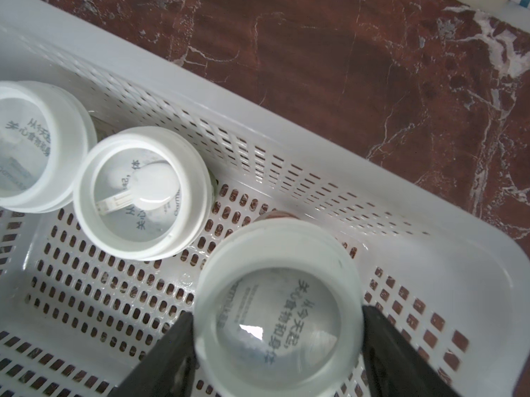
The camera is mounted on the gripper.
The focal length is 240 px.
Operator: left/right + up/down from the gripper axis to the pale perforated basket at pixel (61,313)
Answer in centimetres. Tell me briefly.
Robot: The gripper should go 19.9 centimeters left and 10.5 centimeters down.
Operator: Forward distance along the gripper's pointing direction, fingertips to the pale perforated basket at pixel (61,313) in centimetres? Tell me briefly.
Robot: The pale perforated basket at pixel (61,313) is 7.7 centimeters ahead.
